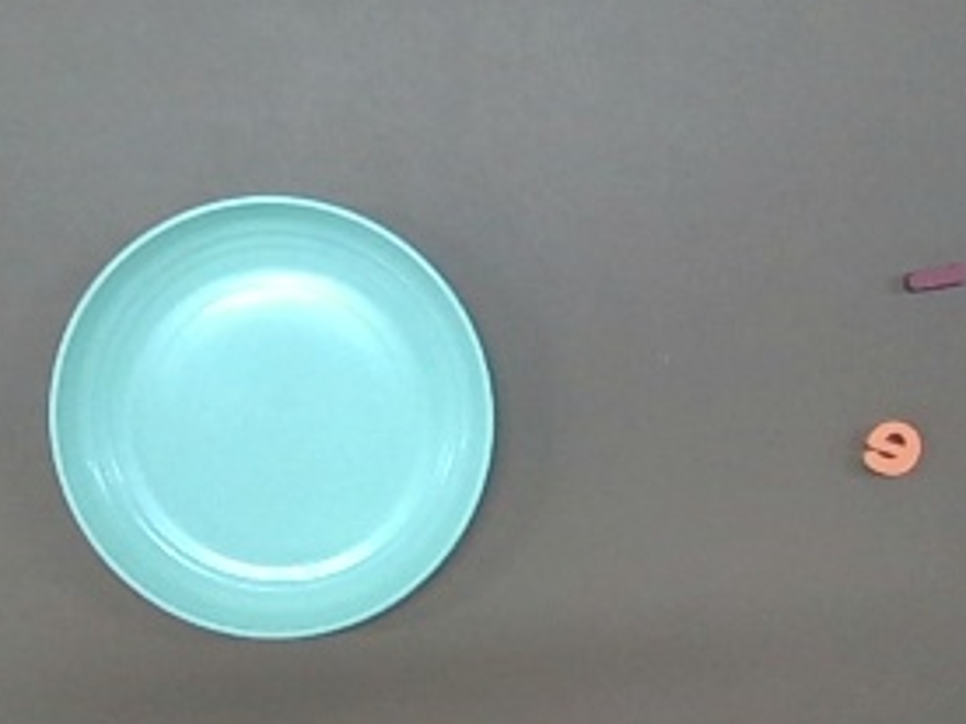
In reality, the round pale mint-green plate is 8 in wide.
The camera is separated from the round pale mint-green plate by 24 in.
